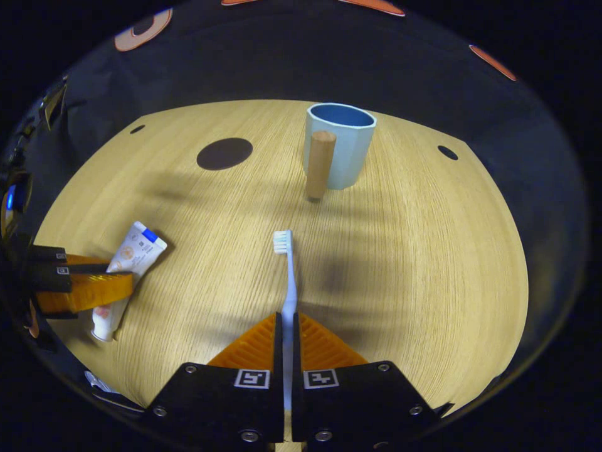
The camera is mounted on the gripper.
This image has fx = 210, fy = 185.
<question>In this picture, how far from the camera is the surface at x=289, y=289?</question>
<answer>Around 16 cm.</answer>
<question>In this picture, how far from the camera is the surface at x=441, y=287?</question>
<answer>Around 18 cm.</answer>
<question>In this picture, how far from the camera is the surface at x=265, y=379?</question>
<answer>Around 6 cm.</answer>
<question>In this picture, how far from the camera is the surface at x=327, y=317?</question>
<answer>Around 16 cm.</answer>
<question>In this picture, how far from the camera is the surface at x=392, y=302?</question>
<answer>Around 17 cm.</answer>
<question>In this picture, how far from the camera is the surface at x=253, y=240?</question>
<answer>Around 20 cm.</answer>
